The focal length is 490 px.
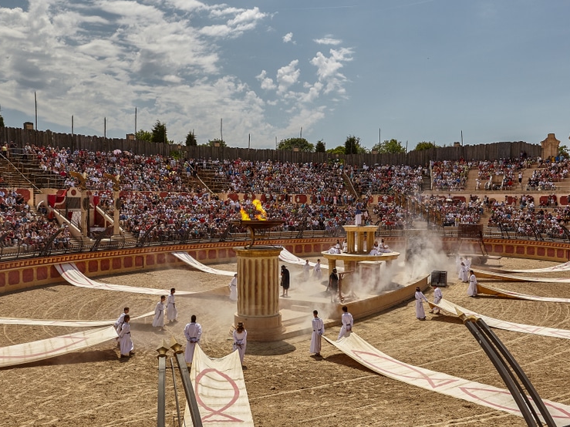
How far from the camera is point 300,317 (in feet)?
56.8

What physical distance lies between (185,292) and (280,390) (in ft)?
33.5

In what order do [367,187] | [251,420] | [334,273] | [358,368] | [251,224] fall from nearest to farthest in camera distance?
[251,420] < [358,368] < [251,224] < [334,273] < [367,187]

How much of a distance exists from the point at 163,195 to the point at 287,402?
3182 centimetres

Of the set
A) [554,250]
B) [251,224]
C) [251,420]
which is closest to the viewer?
[251,420]

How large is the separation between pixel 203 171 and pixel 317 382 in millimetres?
38804

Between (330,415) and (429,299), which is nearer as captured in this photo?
(330,415)

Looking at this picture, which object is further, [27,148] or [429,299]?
[27,148]

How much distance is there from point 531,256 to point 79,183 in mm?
32720

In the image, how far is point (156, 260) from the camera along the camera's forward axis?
30334mm

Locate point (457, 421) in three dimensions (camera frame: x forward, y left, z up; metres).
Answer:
(8.69, -3.09, -3.74)

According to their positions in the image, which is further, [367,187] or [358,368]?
[367,187]

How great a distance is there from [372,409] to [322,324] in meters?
3.97

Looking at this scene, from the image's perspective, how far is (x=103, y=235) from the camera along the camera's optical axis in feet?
93.8

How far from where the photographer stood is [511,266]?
3177 cm

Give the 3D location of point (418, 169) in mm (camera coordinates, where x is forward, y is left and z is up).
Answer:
(54684, -14960, 4869)

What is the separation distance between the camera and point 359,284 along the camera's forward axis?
74.9ft

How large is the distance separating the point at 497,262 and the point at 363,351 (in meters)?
24.2

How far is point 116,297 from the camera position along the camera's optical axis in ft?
68.3

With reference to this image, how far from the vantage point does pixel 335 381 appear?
36.8 ft

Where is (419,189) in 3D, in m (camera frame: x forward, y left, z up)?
(51.00, -14.04, 2.53)

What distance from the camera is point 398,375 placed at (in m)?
11.0

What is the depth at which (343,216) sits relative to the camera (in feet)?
143
